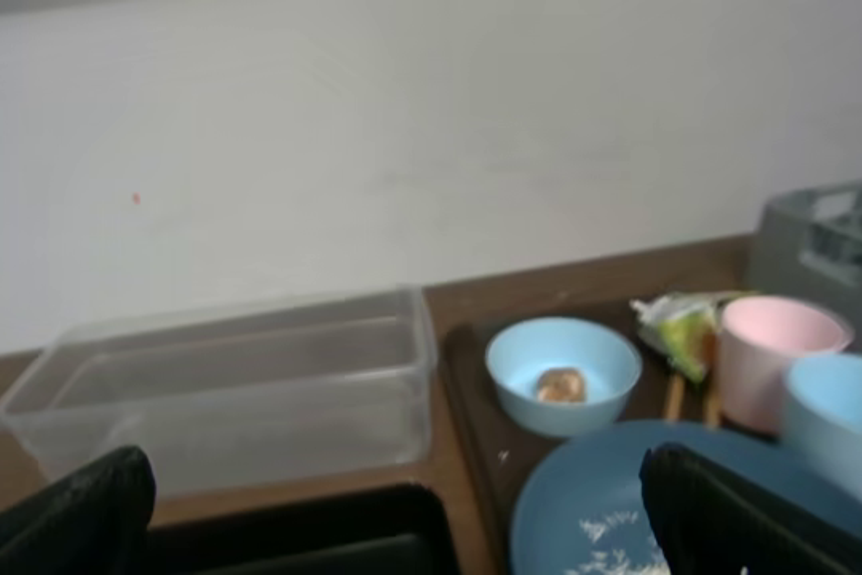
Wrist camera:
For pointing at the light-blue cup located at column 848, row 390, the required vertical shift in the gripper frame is down.
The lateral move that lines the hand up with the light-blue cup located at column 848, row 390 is 29.0 centimetres right.
